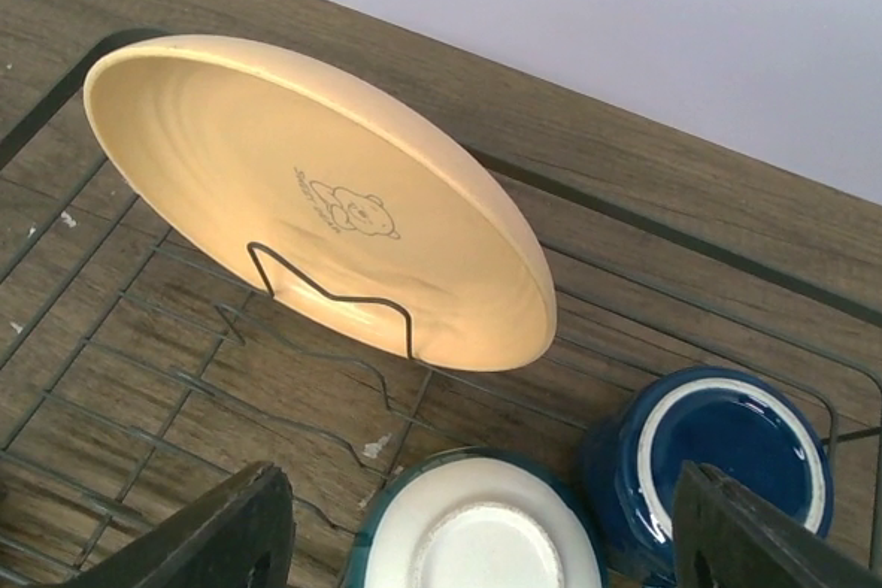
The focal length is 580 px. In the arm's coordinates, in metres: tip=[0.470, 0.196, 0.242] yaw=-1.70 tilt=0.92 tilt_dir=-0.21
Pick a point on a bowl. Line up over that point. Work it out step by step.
Bowl: at (481, 564)
Where the gripper would land: (442, 546)
Offset right in the picture ≈ 0.015 m
Offset up in the picture ≈ -0.006 m
Picture right, in the arm's axes = (cos(yaw), sin(yaw)) = (cos(-1.70), sin(-1.70)) = (-0.129, -0.992)
Picture up, in the arm's axes = (-sin(yaw), cos(yaw)) = (0.992, -0.129)
Move = offset right · picture right + offset up · picture up = 0.015 · (-0.129, -0.992) + (-0.006) · (0.992, -0.129) = (-0.008, -0.014) m
New position = tip + move = (0.470, 0.196) + (-0.008, -0.014) = (0.462, 0.182) m
Length of the move = √((-0.008)² + (-0.014)²) = 0.016 m
Already lined up (within 0.02 m)? 0.016 < 0.02, so yes
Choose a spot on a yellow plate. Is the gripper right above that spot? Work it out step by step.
Yellow plate: at (314, 184)
Where the gripper would land: (442, 546)
Offset right in the picture ≈ -0.060 m
Offset up in the picture ≈ 0.138 m
Picture right, in the arm's axes = (cos(yaw), sin(yaw)) = (cos(-1.70), sin(-1.70)) = (-0.129, -0.992)
Picture up, in the arm's axes = (-sin(yaw), cos(yaw)) = (0.992, -0.129)
Move = offset right · picture right + offset up · picture up = -0.060 · (-0.129, -0.992) + 0.138 · (0.992, -0.129) = (0.145, 0.042) m
New position = tip + move = (0.470, 0.196) + (0.145, 0.042) = (0.615, 0.238) m
Length of the move = √(0.145² + 0.042²) = 0.151 m
Lined up (within 0.02 m)? 0.151 ≥ 0.02, so no
